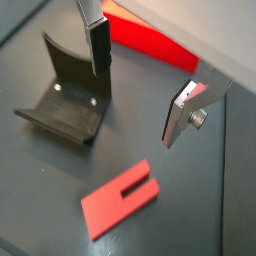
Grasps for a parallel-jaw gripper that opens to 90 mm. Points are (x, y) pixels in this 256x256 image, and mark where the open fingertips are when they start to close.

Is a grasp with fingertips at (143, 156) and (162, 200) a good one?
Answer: No

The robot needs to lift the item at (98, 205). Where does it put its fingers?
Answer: [[111, 174], [132, 228]]

